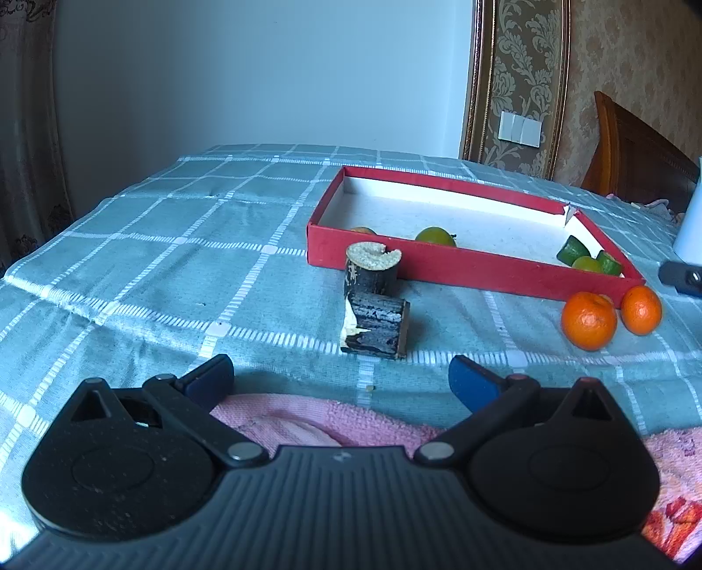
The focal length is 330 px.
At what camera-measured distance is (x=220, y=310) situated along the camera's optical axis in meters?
0.205

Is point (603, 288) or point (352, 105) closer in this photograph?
point (603, 288)

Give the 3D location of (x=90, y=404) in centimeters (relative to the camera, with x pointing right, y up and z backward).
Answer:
(-7.4, -3.7, -7.0)

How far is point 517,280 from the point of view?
228 mm

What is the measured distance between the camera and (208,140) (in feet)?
2.653

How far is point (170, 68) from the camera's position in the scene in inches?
26.42

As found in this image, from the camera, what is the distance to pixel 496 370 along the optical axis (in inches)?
6.75

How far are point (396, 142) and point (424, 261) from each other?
77.8 centimetres

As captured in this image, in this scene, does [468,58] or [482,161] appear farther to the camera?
[482,161]

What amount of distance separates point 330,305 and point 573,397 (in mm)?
162

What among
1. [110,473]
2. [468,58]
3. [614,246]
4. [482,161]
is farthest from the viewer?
[482,161]

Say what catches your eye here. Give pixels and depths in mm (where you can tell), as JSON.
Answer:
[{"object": "pink towel", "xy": [316, 421], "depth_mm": 127}, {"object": "red tray", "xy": [474, 268], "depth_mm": 228}, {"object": "wooden chair", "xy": [632, 162]}]

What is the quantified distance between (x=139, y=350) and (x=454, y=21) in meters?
1.075

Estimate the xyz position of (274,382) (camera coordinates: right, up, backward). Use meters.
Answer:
(-0.034, -0.053, -0.159)

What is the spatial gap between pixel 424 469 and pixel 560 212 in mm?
443

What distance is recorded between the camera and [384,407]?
15.0 centimetres

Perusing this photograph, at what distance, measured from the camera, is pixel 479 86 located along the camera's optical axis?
0.747m

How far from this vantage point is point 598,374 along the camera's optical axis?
16.3 centimetres
